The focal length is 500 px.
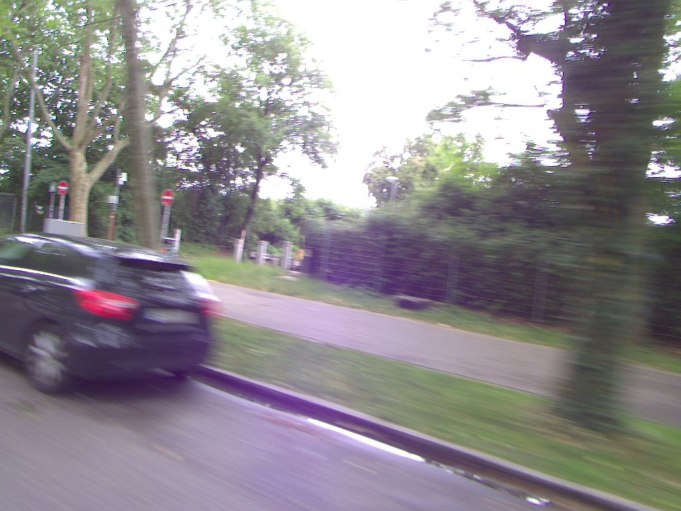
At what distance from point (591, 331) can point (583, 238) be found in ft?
3.06

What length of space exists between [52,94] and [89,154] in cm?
1278

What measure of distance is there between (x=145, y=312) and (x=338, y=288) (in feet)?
37.4

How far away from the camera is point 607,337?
514 cm

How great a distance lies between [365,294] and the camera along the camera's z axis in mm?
16162

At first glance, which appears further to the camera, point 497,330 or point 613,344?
point 497,330

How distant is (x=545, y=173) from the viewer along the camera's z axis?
617 inches

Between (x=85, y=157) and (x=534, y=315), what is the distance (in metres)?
23.6

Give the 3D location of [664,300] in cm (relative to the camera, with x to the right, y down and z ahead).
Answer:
(831, 111, 1297)

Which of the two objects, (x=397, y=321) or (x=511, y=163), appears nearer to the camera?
(x=397, y=321)

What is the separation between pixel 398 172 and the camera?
4472 cm

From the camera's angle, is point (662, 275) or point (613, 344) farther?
point (662, 275)

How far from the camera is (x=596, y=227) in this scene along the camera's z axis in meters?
5.18

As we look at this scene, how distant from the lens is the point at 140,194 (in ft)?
29.1

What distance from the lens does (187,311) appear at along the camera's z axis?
5.19 meters

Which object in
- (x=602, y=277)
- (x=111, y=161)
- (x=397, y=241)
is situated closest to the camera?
(x=602, y=277)

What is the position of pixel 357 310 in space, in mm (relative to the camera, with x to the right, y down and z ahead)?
(447, 1375, 12985)

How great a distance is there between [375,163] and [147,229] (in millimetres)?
41120

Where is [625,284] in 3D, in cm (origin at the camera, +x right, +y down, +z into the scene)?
(284, 28, 503)

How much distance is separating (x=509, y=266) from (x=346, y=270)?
18.2ft

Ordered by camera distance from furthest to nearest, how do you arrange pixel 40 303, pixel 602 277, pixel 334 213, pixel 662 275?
pixel 334 213
pixel 662 275
pixel 602 277
pixel 40 303

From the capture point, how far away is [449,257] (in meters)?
15.3

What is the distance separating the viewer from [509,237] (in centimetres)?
1522
